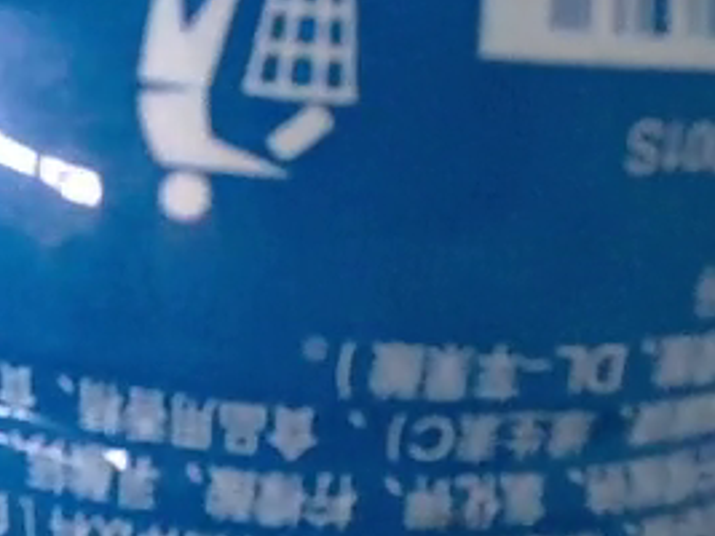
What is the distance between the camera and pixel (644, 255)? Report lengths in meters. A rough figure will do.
0.06 meters

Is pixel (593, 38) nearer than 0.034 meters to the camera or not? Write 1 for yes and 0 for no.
0

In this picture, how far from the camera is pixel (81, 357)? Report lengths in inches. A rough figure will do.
2 inches

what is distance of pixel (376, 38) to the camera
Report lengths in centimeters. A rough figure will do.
5 centimeters

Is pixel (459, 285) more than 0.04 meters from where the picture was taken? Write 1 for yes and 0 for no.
1

